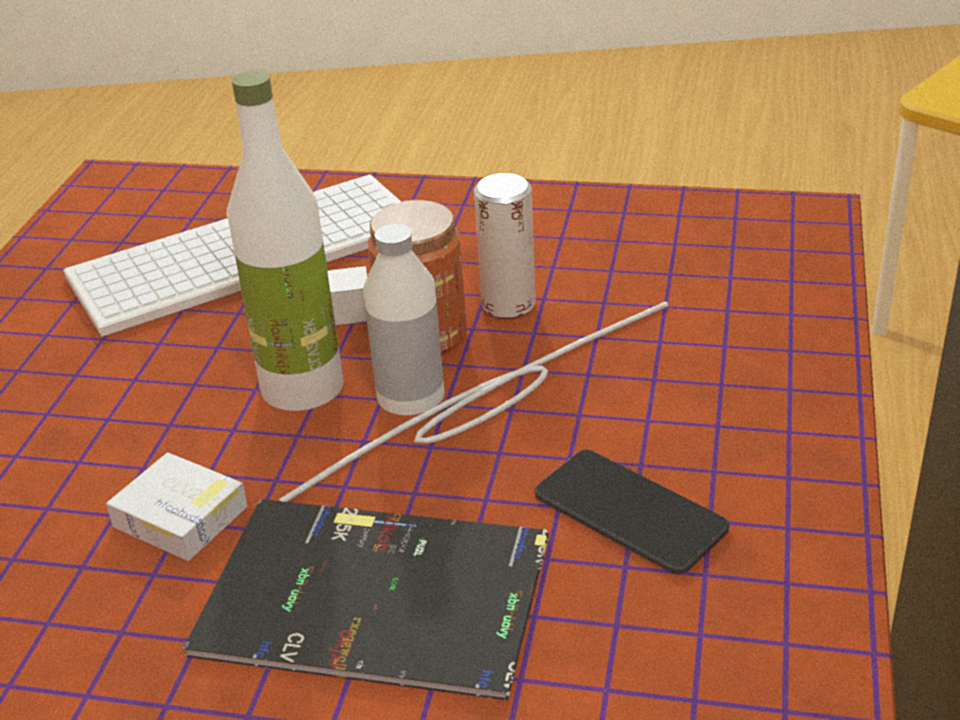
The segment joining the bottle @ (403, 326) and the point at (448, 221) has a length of 12.9 cm.
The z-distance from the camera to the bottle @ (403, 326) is 110.4 cm.
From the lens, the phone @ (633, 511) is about 103.0 cm away.
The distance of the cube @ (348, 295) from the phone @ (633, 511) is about 38.6 cm.
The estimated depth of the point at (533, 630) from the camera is 94.6 cm.
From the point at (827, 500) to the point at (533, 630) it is 26.8 cm.
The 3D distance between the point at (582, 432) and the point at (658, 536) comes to 14.9 cm.
